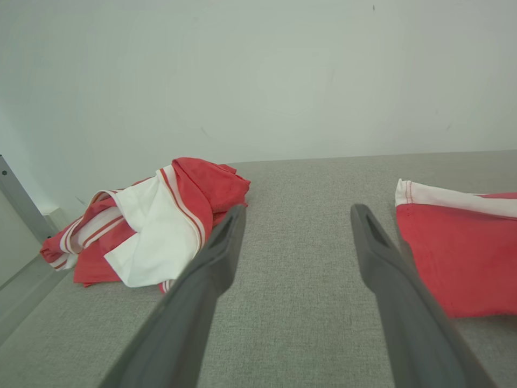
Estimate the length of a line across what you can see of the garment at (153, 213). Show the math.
True size ≈ 18.6 cm
Opposite edges: (88, 285), (202, 160)
Apparent size = sqrt((202 - 88)^2 + (285 - 160)^2) = 169 px
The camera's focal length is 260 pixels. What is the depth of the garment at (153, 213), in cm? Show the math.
Distance = focal length * true size / apparent size = 260 * 18.6 / 169 = 28.6 cm
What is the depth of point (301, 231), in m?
0.297
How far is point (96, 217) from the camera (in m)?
0.304
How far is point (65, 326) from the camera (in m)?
0.239
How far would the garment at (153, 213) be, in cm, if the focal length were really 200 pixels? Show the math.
Distance = focal length * true size / apparent size = 200 * 18.6 / 169 = 22.0 cm
